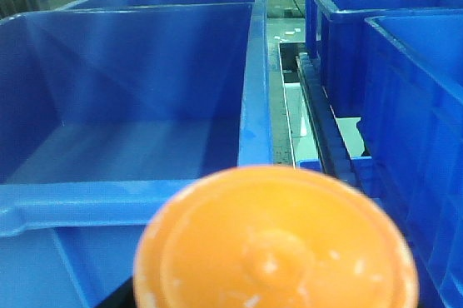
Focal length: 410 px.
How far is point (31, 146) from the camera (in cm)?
57.5
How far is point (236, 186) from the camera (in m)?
0.086
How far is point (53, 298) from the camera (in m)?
0.234
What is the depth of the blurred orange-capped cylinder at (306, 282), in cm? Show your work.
True span ≈ 5.2 cm
Endpoints: (133, 282), (417, 282)
Apparent span = 417 − 133 = 284 px
Depth = focal length × true span ÷ apparent span = 410 × 5.2 ÷ 284 = 7.5 cm
